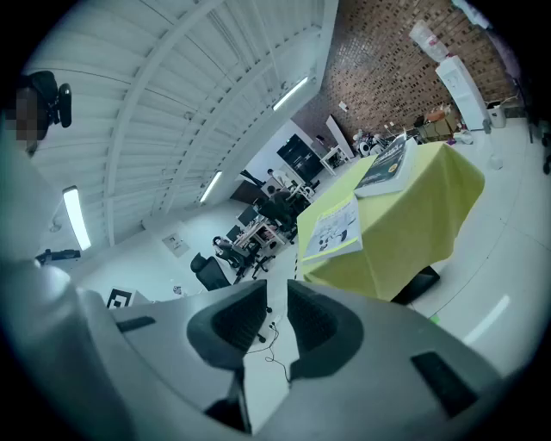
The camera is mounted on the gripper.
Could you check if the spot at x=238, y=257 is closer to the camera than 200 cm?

No

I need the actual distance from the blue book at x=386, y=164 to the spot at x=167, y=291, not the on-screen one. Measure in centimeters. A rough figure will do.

348 cm

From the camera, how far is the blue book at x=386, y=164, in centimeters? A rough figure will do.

30 cm

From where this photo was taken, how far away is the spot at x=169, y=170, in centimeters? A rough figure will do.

226 cm

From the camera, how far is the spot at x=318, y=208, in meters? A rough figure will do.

0.69 m

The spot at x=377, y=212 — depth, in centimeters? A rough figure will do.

29 cm

